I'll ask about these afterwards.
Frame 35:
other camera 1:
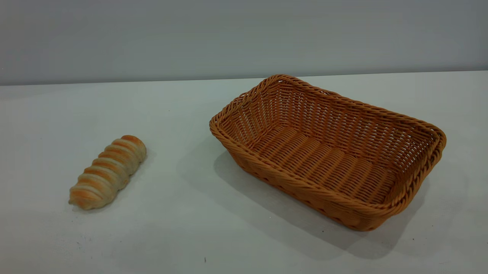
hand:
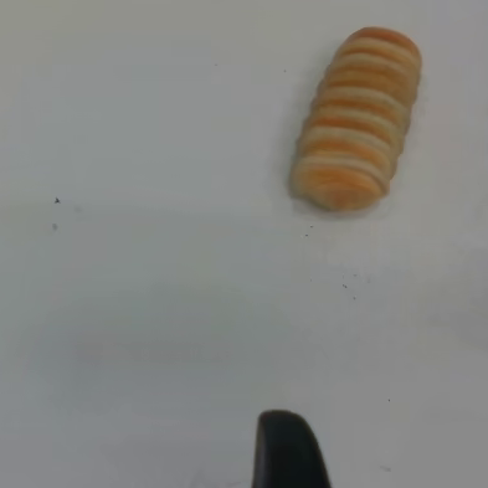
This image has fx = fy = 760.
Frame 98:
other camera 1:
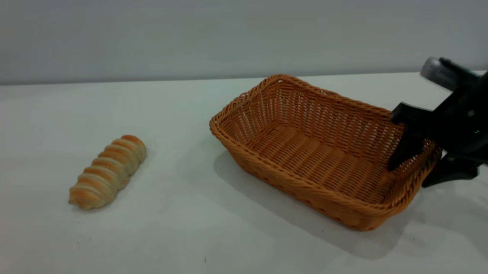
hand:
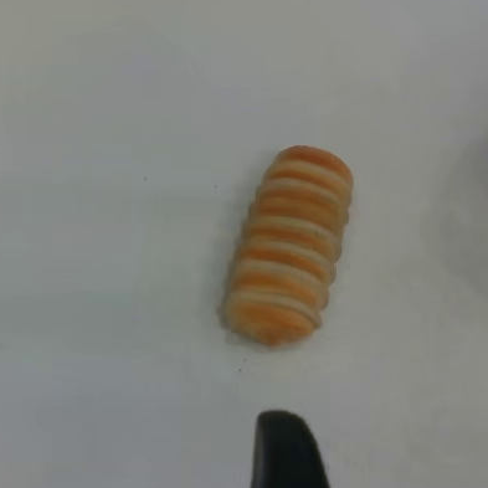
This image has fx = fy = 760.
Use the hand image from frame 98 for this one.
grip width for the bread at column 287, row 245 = 2.6 in
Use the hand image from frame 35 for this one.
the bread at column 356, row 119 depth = 19.5 in
